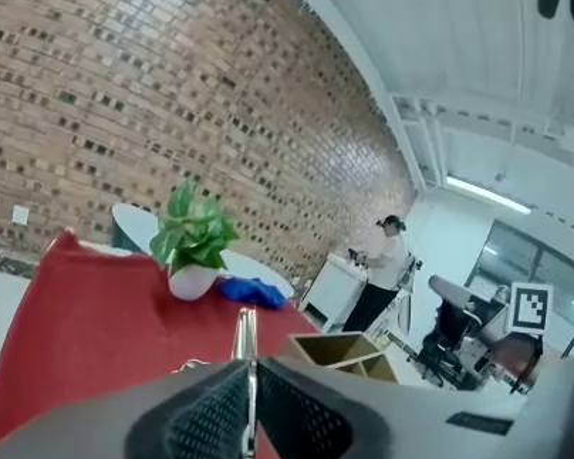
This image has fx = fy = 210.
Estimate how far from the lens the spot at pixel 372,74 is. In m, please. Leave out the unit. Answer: 2.11
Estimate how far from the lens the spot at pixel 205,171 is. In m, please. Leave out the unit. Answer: 1.39
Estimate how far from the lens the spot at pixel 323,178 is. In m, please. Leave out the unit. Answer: 2.19
